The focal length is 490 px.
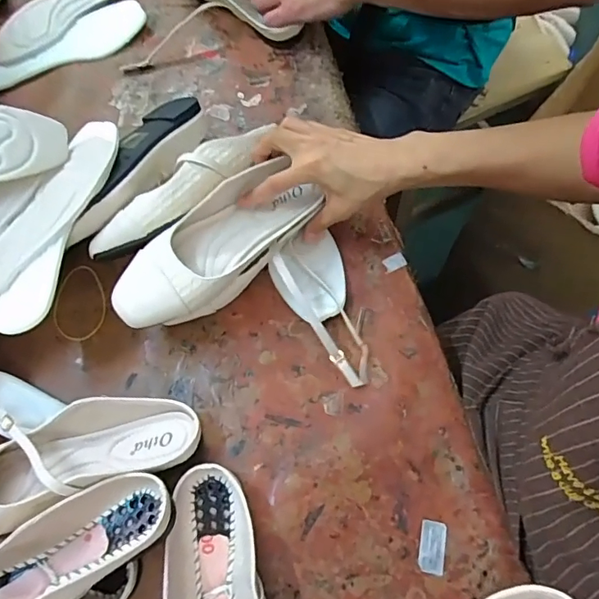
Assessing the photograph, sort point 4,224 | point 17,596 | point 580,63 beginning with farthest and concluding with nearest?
point 580,63, point 4,224, point 17,596

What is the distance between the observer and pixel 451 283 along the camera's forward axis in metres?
0.932

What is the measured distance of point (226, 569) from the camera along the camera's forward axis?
0.398 m

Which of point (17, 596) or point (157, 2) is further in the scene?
point (157, 2)

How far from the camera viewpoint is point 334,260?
51.0cm

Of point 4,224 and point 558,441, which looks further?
point 4,224

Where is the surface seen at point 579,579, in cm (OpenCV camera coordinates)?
(17.7, 17.7, 30.2)

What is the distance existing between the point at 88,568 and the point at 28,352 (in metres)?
0.216

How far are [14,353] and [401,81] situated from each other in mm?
607

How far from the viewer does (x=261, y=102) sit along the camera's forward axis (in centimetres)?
60.8

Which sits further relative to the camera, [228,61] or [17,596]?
[228,61]

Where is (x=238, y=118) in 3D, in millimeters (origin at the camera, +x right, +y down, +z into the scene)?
(-74, -218, 602)

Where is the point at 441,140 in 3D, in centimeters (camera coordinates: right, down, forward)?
(12.3, -13.7, 43.2)

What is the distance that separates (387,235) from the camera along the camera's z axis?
52.0 cm

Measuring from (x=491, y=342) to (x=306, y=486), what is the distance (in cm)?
22.8

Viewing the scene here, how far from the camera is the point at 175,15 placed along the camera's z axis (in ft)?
2.228

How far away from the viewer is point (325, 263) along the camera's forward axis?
50.6 cm

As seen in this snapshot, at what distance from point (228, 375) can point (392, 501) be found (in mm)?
188

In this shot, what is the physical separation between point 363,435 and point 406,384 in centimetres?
6.3

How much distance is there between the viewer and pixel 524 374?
1.381 ft

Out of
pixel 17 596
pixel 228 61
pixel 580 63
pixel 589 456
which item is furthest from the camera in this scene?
pixel 580 63

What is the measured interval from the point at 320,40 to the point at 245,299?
36.4 cm

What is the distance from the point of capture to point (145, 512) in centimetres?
38.5
